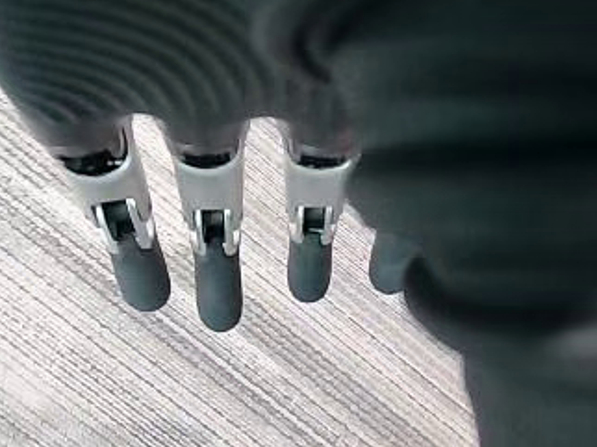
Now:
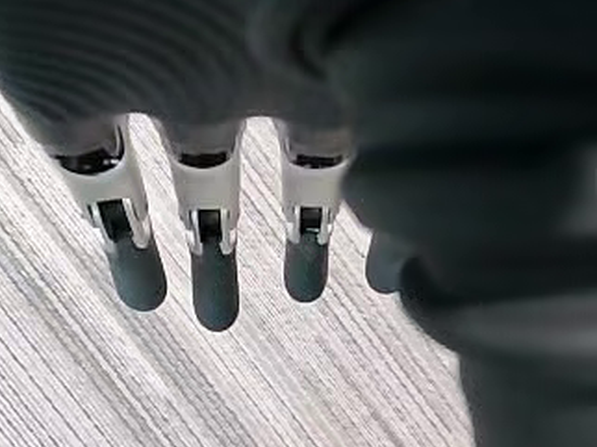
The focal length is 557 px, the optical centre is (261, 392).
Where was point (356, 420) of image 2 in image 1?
hidden
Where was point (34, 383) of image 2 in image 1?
[167, 393]
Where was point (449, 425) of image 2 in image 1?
hidden
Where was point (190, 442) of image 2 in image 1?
[324, 409]
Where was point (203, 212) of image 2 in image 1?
on the gripper
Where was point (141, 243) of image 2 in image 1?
on the gripper
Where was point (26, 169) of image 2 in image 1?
hidden
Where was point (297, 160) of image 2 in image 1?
on the gripper
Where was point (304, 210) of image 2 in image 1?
on the gripper
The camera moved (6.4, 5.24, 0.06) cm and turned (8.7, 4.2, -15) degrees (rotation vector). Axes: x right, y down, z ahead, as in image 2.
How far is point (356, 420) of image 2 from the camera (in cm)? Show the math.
Same point in image 1: hidden, so can't triangulate
Depth by eye ≈ 50.7 cm
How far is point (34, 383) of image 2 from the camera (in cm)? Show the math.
Same point in image 1: (167, 393)
Lens distortion: small
With the camera's turn undone = (167, 393) rotated by (-8.7, -4.2, 15) degrees = (116, 447)
Parallax in x = 116 - 34 = 82 px
Pixels from centre = 116 - 261 = -145 px
Depth = (focal length × move right - pixels from centre × move ahead) / parallax = (557 × 6.4 - (-145) × 0.06) / 82 = (3564.8 - (-8.7)) / 82 = 3573.5 / 82 = 43.6 cm
